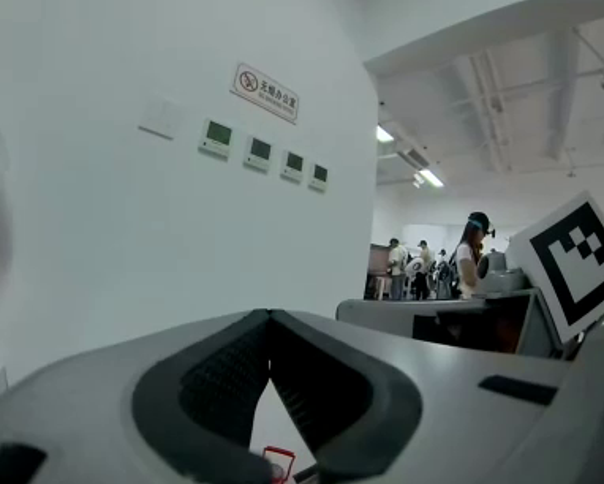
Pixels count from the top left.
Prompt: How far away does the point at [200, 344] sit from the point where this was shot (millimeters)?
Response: 78 millimeters

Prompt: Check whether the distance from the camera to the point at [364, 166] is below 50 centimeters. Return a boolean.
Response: false

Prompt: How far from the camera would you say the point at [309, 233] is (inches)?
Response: 32.5 inches

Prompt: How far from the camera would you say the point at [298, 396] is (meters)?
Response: 0.095 meters

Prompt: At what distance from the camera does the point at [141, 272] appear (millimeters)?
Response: 470 millimeters

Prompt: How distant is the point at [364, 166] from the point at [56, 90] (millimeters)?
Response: 1120 millimeters

